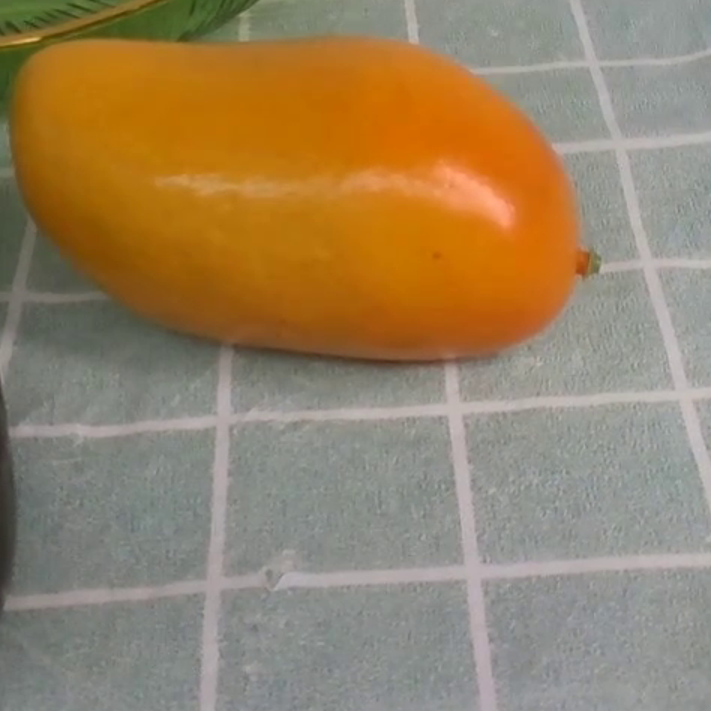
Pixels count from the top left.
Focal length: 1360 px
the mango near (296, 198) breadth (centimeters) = 6.3
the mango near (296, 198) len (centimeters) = 11.0
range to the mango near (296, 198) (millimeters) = 254
